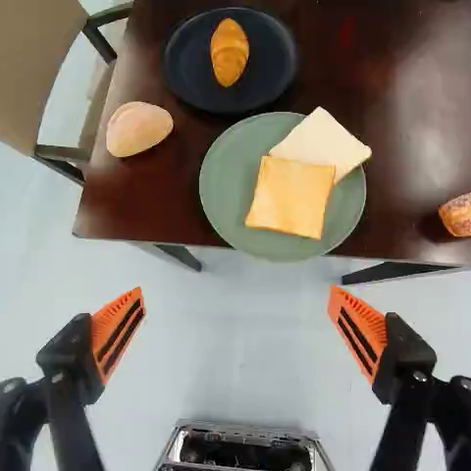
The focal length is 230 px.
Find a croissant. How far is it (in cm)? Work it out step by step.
Position in the image: (230, 43)
Opposite edges: (210, 52), (248, 52)
Span in the image = 248 − 210 = 38 px
Actual span ≈ 6.7 cm
Depth = focal length × actual span / span in the image = 230 × 6.7 / 38 = 40.6 cm
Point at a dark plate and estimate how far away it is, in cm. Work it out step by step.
Position in the image: (269, 74)
Opposite edges: (163, 60), (296, 60)
Span in the image = 296 − 163 = 133 px
Actual span ≈ 24.8 cm
Depth = focal length × actual span / span in the image = 230 × 24.8 / 133 = 42.9 cm
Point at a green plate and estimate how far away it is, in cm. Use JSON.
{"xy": [232, 161], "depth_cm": 39.1}
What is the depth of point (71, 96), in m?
1.33
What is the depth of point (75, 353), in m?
0.11
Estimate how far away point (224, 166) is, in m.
0.39
